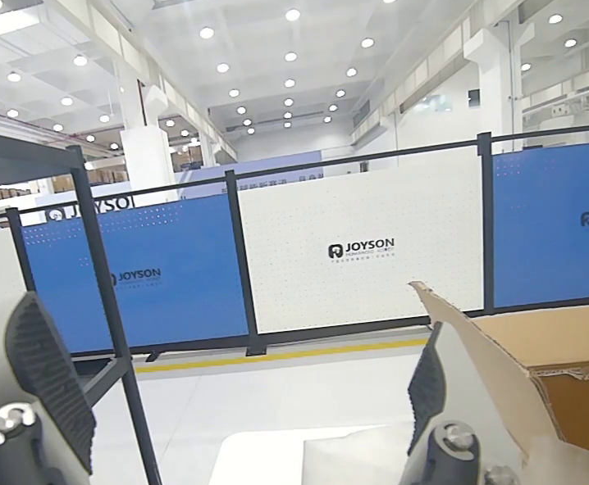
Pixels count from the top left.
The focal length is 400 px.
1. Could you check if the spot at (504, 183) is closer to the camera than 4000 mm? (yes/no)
Yes
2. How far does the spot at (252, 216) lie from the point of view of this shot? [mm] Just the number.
2419
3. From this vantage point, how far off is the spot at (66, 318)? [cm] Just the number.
240.0
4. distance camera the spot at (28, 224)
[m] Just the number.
2.360
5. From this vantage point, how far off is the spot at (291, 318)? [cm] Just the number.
252.3
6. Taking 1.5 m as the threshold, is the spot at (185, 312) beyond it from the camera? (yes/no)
Yes
